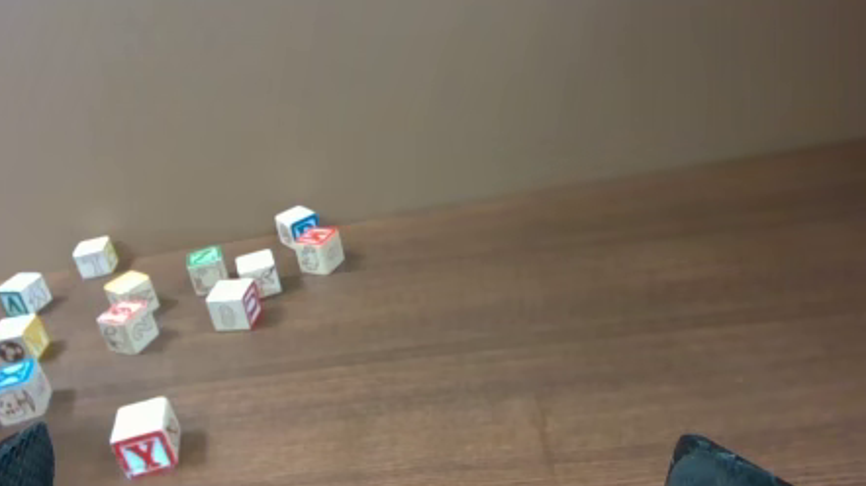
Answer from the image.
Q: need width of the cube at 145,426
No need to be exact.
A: ~0.04 m
